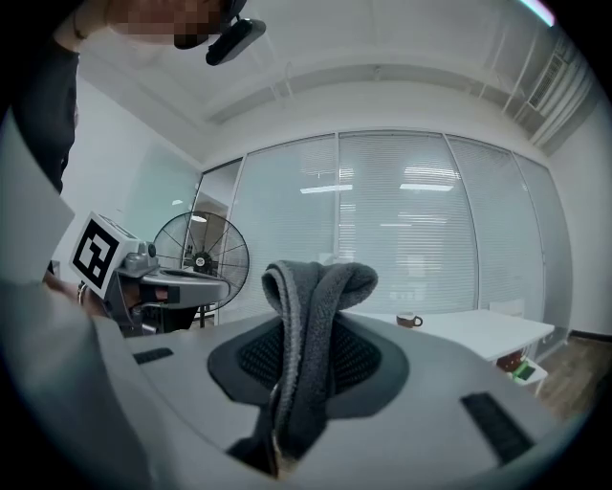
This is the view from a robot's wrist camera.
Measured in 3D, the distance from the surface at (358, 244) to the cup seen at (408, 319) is 52.9 centimeters.
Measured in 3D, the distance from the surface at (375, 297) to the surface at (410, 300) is 22.8 centimeters.
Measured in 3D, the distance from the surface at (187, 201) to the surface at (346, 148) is 199.5 centimeters.
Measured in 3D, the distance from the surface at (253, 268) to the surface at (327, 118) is 162.3 centimeters.
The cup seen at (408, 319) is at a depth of 51.7 centimeters.
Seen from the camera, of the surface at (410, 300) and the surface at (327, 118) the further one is the surface at (327, 118).
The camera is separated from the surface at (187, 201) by 155.3 centimeters.
